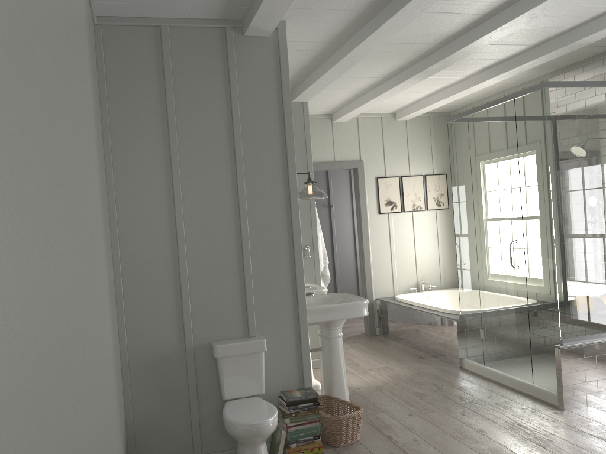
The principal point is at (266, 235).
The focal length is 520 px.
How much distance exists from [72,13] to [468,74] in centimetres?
432

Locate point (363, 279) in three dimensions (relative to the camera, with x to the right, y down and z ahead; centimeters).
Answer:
(121, 56, 656)

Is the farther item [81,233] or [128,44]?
[128,44]

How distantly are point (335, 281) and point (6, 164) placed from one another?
7.39 m

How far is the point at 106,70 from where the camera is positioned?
3098mm

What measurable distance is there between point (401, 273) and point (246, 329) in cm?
382

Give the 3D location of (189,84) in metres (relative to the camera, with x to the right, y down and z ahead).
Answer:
(-0.47, -0.93, 3.22)

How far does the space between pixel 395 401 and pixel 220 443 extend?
1.60 metres

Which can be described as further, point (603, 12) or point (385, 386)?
point (385, 386)

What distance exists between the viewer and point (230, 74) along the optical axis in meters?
3.27

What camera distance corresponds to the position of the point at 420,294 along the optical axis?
21.4 ft

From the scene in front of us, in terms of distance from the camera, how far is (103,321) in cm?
193

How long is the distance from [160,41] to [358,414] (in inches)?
106

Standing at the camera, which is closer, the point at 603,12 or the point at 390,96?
the point at 603,12

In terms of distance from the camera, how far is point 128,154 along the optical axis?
3.13 meters

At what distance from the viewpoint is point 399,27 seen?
336 centimetres

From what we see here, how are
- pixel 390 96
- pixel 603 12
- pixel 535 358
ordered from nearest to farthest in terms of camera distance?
pixel 603 12 → pixel 535 358 → pixel 390 96

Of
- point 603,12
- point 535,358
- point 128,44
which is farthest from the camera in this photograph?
point 535,358

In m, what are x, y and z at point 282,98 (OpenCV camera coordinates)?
(0.10, -0.88, 3.36)

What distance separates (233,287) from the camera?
129 inches

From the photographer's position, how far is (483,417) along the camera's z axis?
147 inches

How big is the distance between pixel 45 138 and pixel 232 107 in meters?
2.47

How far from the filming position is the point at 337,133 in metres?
6.44
